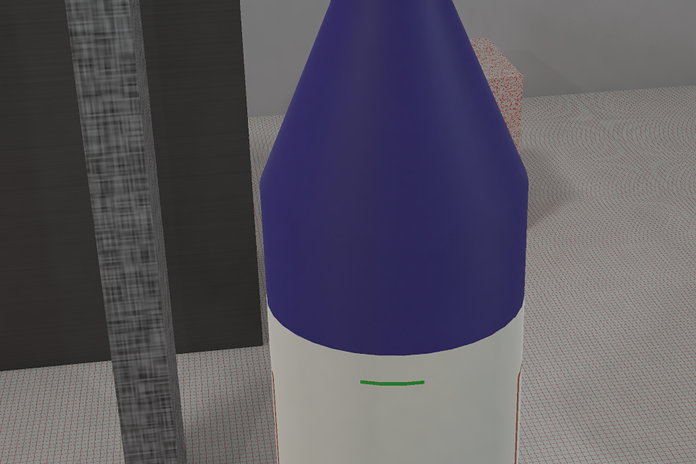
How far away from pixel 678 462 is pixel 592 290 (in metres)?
0.580

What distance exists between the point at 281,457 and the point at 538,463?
1571mm

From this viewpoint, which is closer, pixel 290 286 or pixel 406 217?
pixel 406 217

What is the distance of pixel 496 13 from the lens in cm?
336.4

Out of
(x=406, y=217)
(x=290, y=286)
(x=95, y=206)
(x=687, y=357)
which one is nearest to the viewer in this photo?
(x=406, y=217)

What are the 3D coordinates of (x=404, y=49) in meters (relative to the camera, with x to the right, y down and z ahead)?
(0.014, -0.046, 0.304)

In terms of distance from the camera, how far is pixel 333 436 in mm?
337

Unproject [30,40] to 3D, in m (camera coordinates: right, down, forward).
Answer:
(-0.512, -0.309, 1.929)

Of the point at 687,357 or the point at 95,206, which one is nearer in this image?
the point at 95,206

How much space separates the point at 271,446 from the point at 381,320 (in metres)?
1.658

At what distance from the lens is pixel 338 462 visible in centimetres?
34.0

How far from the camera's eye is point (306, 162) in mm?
314

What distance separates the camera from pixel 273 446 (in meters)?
1.936

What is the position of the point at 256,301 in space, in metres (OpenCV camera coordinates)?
(-0.168, 0.126, 2.184)

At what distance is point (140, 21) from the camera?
1584mm

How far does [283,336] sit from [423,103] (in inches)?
3.15

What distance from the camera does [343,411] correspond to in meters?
0.331

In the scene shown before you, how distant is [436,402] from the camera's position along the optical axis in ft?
1.075

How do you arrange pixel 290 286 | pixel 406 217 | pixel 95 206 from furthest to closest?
pixel 95 206 → pixel 290 286 → pixel 406 217

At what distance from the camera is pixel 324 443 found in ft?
1.115

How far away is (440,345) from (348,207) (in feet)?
0.152

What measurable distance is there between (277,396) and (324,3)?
9.872ft

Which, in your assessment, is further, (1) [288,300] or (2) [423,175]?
(1) [288,300]
